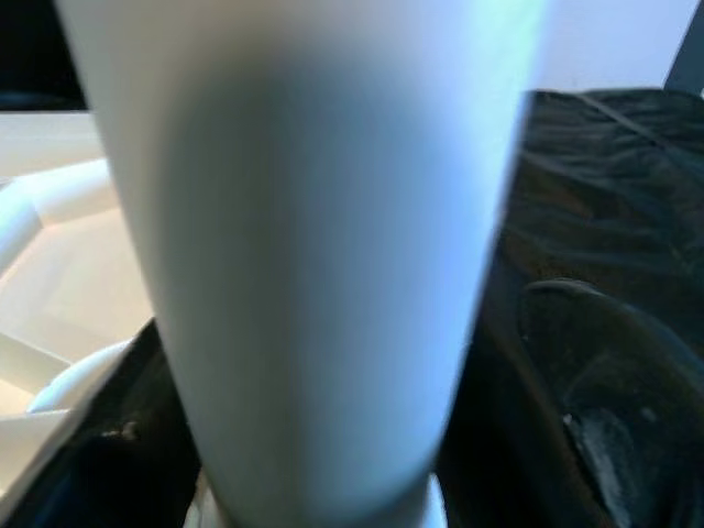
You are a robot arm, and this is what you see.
depth of the point at (75,253)
Answer in centimeters. ~27.2 centimeters
From where this photo was taken, how far away is the point at (43,202)? Answer in centimeters. ~30.1 centimeters
Quick one: depth of the point at (43,338)? Answer in centimeters. ~21.2 centimeters
What is the depth value of the point at (274,144)? Answer in centimeters. ~4.1 centimeters
please estimate depth for the point at (123,57)
Answer in centimeters. ~5.0 centimeters
I'm wondering how far the point at (274,144) is from the point at (123,57). Answer in centimeters. ~2.4 centimeters
